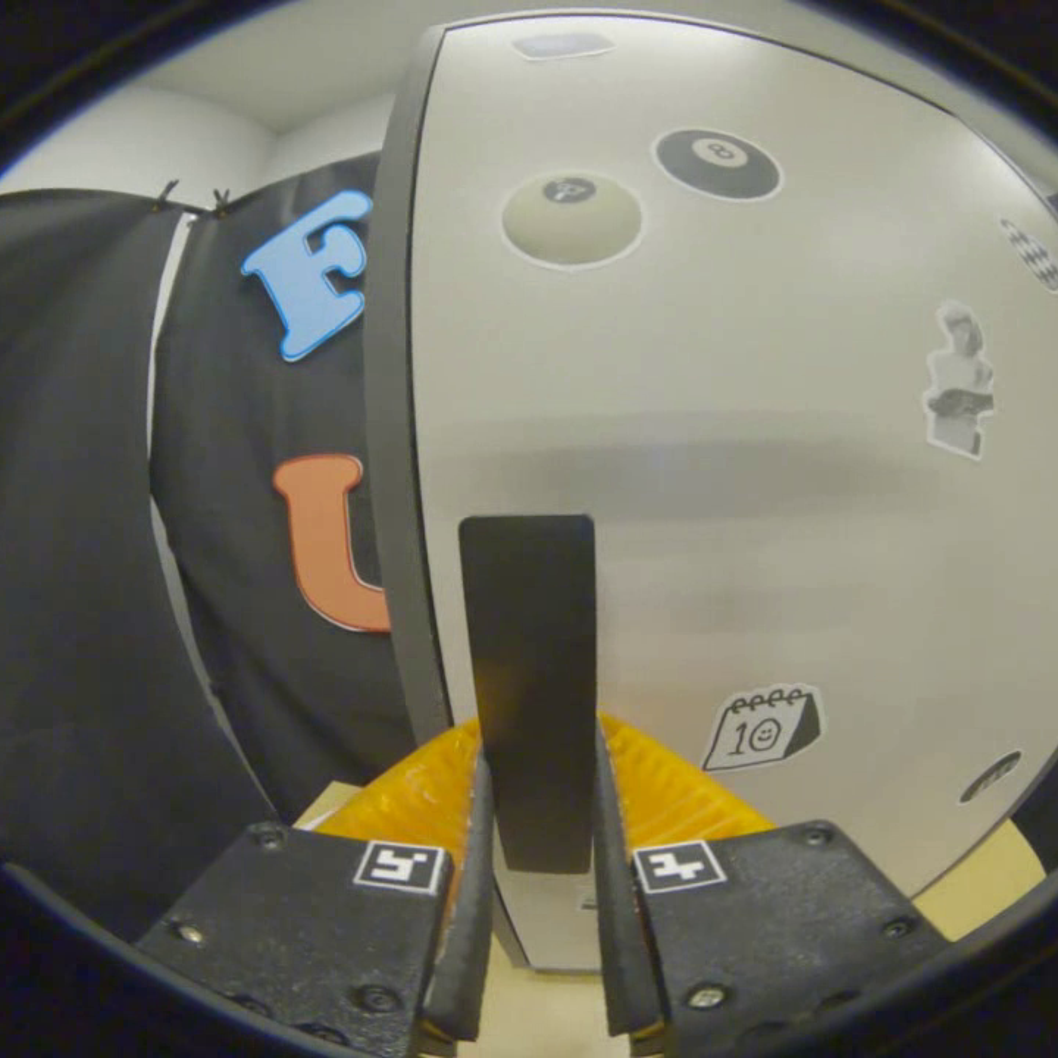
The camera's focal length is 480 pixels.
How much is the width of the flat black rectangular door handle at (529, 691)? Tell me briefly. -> Maybe 29 mm.
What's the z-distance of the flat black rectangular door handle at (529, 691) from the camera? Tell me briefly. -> 110 mm.
